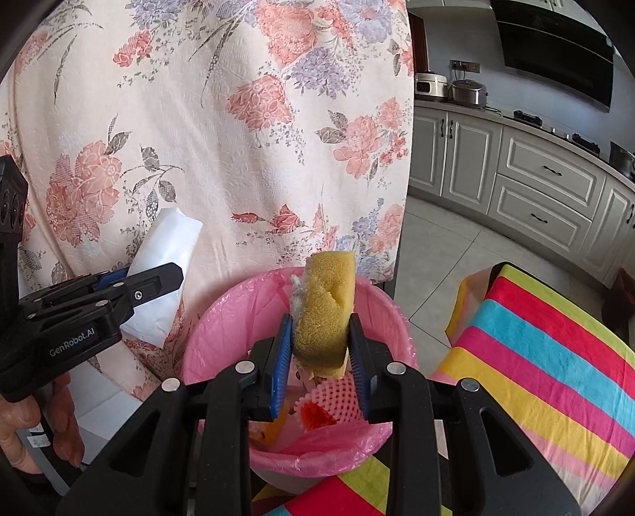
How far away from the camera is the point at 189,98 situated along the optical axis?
7.65 inches

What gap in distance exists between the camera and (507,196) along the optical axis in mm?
1189

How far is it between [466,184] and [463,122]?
0.44 metres

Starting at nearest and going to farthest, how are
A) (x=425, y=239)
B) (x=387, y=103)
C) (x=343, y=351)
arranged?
(x=343, y=351) → (x=387, y=103) → (x=425, y=239)

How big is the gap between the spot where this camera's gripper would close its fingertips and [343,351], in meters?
0.02

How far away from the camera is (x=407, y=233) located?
1.51 meters

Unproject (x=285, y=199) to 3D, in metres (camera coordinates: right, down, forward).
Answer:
(-0.042, -0.079, 0.302)

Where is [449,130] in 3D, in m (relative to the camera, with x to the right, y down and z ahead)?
(0.871, -0.871, 1.283)

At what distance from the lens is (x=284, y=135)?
0.847 ft

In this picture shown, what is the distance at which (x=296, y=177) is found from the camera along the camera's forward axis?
298 mm

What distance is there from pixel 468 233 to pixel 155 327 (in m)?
1.74

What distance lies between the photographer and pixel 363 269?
57.1 cm

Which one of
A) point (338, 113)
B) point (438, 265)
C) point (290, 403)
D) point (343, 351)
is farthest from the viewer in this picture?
point (438, 265)

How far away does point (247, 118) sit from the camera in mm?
227

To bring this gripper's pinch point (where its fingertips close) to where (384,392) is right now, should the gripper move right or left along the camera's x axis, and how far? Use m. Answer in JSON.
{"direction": "right", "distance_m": 0.020}

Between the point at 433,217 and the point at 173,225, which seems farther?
the point at 433,217

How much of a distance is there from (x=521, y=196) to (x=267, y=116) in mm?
1605

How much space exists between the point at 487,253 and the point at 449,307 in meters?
0.56

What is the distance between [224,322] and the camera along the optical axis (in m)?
0.29

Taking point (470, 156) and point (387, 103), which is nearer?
point (387, 103)

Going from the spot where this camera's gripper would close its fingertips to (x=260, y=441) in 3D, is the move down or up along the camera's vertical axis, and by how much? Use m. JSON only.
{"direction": "down", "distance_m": 0.167}

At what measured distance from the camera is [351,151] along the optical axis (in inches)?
14.53

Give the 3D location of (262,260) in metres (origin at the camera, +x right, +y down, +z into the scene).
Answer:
(-0.083, -0.001, 0.357)

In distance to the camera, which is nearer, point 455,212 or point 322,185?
point 322,185

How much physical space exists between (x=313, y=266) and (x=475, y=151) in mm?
1650

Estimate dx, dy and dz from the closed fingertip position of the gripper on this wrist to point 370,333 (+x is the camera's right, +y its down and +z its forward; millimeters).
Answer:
(67, 58, 179)

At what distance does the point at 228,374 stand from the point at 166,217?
0.431 feet
